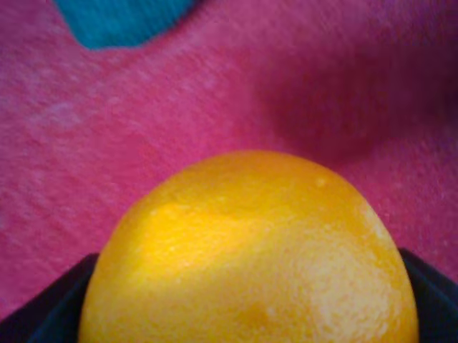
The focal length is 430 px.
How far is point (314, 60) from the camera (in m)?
0.21
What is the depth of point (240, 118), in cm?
21.9
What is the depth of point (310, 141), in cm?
22.6
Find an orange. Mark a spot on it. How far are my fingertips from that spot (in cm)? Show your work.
Where the fingertips would meet: pixel (245, 279), depth: about 12.4 cm
Orange: pixel (250, 250), depth: about 7.7 cm
Ahead = object depth - fingertip depth = 7.7 - 12.4 = -4.7 cm
Right of the fingertips: about 0.0 cm
Down from the fingertips: about -1.7 cm
Distance = sqrt(ahead^2 + right^2 + down^2) = sqrt((-4.7)^2 + 0.0^2 + (-1.7)^2) = 5.0 cm
